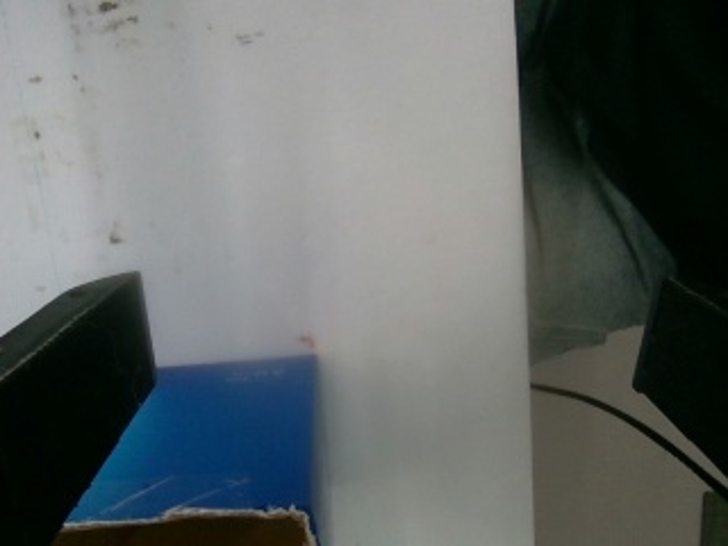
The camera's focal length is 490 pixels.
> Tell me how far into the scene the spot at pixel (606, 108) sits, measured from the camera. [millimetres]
~367 millimetres
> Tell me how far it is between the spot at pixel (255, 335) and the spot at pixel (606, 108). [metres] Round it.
~0.30 metres
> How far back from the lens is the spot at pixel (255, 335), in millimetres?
~314 millimetres
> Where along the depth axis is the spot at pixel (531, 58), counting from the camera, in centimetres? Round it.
~40 centimetres
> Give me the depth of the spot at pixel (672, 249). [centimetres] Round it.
~40 centimetres
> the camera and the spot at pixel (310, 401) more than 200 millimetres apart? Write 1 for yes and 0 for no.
1
